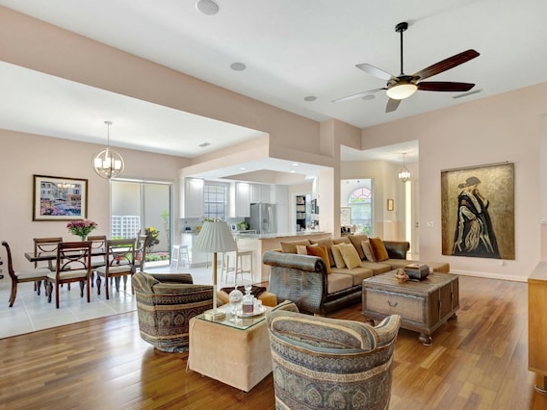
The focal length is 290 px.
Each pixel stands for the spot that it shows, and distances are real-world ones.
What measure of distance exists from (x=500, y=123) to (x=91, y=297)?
817 centimetres

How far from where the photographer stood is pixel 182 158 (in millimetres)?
8172

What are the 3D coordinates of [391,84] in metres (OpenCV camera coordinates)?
(1.44, -1.48, 3.55)

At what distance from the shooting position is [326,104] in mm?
6089

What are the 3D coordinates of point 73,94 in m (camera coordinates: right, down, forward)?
(-2.71, -1.50, 3.95)

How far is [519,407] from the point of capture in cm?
202

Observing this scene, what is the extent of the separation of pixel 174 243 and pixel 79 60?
16.7ft

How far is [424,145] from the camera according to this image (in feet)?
22.3

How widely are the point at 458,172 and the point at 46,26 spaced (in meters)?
7.39

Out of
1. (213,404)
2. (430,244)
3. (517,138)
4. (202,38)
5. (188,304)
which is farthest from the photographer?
(430,244)

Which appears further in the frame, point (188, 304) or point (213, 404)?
point (188, 304)

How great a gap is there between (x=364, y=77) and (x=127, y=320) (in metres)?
5.16

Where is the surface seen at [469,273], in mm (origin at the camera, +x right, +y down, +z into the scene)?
(4145, 1455, 6148)

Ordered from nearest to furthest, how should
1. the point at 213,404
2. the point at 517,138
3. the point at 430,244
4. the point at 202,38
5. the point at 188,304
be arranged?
1. the point at 213,404
2. the point at 188,304
3. the point at 202,38
4. the point at 517,138
5. the point at 430,244

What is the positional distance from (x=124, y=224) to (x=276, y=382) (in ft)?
22.0

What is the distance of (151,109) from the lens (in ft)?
14.7

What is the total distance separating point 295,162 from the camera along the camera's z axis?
625cm

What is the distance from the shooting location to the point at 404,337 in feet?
10.5

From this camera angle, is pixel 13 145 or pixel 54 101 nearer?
pixel 54 101

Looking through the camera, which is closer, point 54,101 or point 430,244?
point 54,101

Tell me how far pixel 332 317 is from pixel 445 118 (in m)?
5.32

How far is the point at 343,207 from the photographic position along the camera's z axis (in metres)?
10.3

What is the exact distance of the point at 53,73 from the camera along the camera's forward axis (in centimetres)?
341
